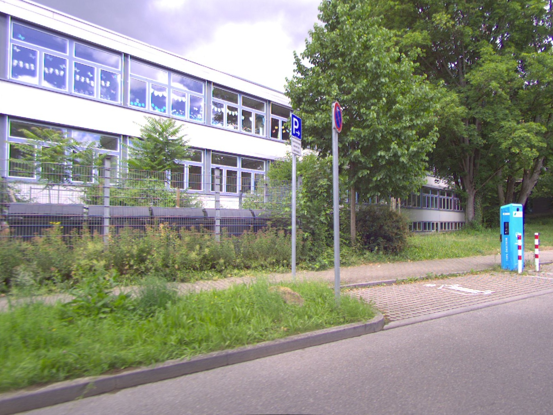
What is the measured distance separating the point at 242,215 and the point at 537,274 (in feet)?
24.8

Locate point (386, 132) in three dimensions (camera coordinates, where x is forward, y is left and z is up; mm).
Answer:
(8764, -2856, 1872)

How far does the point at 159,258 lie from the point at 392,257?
6.80 meters

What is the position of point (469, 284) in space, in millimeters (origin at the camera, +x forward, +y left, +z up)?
(7019, -4041, -1541)

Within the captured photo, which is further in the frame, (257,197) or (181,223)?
(257,197)

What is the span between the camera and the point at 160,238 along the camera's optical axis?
22.9ft

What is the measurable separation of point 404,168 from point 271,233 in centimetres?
398

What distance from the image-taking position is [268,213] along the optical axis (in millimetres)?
9230

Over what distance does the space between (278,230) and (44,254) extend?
15.2 feet

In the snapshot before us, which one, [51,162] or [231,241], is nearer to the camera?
[231,241]

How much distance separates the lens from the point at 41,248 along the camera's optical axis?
237 inches

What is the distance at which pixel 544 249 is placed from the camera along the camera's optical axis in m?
13.3

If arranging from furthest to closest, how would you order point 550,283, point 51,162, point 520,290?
point 51,162 > point 550,283 > point 520,290

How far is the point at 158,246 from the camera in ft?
23.8

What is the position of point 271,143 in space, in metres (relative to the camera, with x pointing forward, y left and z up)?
(23.45, 0.34, 4.25)

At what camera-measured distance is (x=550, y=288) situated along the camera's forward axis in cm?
672

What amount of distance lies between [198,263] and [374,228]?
19.4 feet

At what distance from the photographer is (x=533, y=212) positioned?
1934 inches

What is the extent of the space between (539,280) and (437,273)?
2099 millimetres

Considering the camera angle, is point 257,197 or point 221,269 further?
point 257,197

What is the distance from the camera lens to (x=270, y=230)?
9.15m

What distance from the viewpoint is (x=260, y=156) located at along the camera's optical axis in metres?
22.8

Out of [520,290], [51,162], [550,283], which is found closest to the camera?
[520,290]
